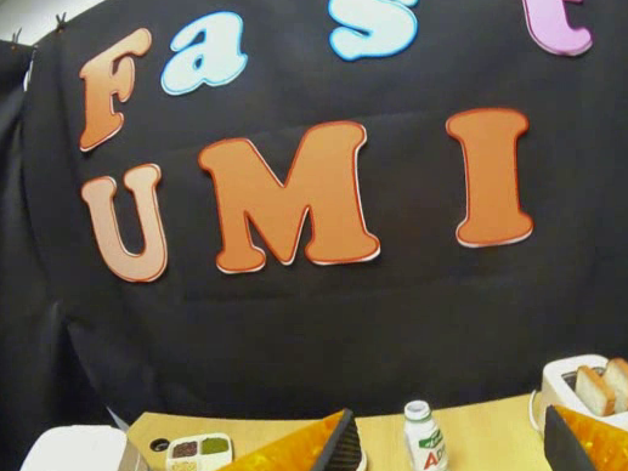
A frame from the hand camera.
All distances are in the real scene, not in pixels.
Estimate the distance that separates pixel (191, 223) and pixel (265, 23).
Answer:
0.531 m
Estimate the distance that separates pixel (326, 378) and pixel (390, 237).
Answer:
0.405 m
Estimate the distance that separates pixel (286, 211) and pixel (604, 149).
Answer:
0.693 m
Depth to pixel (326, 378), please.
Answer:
0.865 m
